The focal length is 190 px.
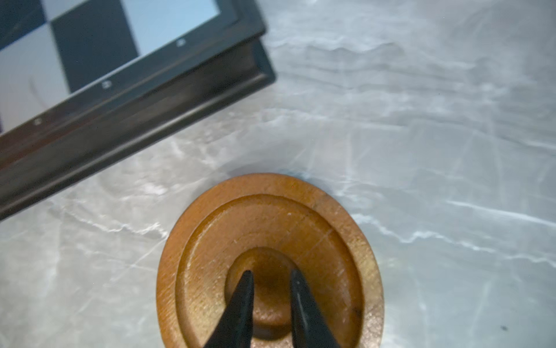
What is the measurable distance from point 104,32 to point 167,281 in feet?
0.36

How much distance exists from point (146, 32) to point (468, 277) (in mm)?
177

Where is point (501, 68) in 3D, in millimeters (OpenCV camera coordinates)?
(115, -47, 97)

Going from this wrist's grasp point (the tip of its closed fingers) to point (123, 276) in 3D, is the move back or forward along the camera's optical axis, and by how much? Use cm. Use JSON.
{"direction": "forward", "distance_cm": 1.9}

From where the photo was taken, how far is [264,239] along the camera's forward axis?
96mm

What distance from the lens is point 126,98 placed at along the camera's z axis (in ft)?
0.27

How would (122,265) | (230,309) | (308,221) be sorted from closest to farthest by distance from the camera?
(230,309), (308,221), (122,265)

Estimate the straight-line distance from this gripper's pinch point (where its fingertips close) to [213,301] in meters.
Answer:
0.03

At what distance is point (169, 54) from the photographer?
0.08 meters

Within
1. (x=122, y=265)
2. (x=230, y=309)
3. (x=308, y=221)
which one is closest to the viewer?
(x=230, y=309)

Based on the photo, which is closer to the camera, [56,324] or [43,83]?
[43,83]

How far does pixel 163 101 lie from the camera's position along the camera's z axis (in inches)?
3.69

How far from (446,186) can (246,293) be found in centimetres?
10.5

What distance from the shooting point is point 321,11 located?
11.1 centimetres

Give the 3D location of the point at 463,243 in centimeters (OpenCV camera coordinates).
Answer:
(9.2, 3.3, 9.3)

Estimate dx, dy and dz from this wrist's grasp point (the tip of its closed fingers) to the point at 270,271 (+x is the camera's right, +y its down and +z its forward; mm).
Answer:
(0, -4, 1)

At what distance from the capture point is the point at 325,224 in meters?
0.09

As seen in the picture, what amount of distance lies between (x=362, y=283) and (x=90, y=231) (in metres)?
0.15

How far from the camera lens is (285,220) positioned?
95mm

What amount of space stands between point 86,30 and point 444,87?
0.17m

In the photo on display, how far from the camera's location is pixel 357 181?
0.334 feet

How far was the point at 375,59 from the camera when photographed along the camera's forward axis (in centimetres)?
10.5

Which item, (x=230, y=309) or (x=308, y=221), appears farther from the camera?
(x=308, y=221)

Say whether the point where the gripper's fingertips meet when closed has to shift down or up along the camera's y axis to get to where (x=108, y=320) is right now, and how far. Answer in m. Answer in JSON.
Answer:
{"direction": "down", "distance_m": 0.032}

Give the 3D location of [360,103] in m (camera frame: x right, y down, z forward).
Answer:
(0.048, -0.032, 0.105)

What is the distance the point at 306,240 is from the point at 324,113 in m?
0.06

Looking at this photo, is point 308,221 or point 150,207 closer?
point 308,221
